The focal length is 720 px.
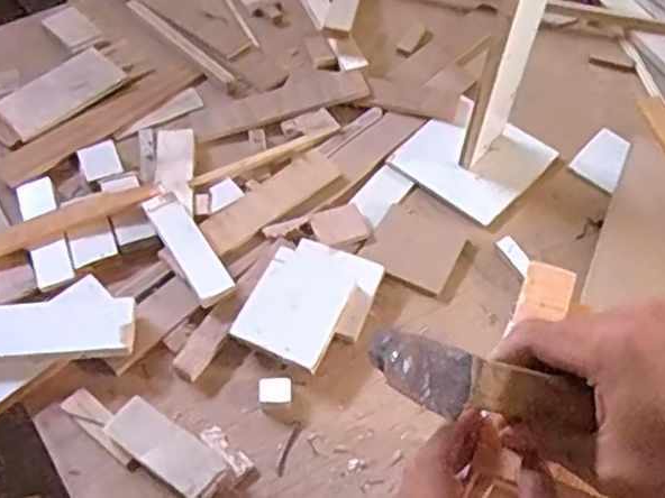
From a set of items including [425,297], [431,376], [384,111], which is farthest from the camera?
[384,111]

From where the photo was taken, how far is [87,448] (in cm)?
68.3

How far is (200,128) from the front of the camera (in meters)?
0.92

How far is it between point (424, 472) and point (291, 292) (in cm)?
40.1

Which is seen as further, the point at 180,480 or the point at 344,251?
the point at 344,251

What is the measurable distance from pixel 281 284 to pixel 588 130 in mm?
474

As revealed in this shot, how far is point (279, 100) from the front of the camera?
952 mm

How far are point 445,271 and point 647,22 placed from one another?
0.54m

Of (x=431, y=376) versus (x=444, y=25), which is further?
(x=444, y=25)

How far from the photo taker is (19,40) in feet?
3.35

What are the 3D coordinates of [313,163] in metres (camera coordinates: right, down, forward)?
(-0.023, -0.106, 0.885)

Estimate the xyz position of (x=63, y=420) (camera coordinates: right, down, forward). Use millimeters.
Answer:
(-258, 164, 700)

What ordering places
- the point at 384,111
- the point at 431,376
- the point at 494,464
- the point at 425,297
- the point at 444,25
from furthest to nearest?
the point at 444,25
the point at 384,111
the point at 425,297
the point at 494,464
the point at 431,376

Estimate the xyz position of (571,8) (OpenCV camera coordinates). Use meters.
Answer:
(0.344, -0.347, 1.024)

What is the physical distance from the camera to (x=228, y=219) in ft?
2.72

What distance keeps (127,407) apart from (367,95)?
0.50 meters

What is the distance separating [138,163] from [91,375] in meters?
0.28

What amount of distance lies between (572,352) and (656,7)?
0.93 m

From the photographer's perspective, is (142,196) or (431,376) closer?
(431,376)

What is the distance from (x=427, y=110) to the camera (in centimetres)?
93.4

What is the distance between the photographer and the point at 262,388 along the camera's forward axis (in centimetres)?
71.0

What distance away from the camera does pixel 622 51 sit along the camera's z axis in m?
1.01

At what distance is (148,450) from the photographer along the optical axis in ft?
2.16
